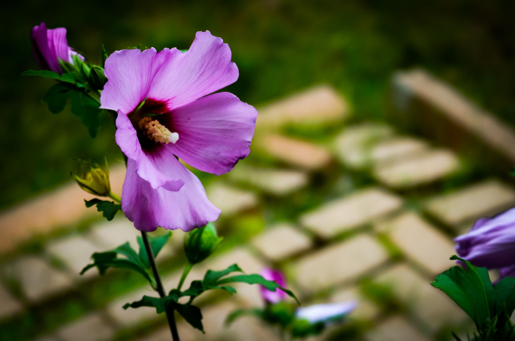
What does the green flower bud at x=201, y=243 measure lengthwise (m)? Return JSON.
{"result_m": 0.023}
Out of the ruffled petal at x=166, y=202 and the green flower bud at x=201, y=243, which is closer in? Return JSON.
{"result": "ruffled petal"}
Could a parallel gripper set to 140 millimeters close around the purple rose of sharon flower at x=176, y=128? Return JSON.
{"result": true}
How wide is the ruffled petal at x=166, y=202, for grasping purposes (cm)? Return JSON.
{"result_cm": 4.1}
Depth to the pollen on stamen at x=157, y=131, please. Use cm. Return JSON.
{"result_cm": 33.6}
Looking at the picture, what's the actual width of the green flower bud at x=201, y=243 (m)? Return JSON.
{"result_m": 0.016}
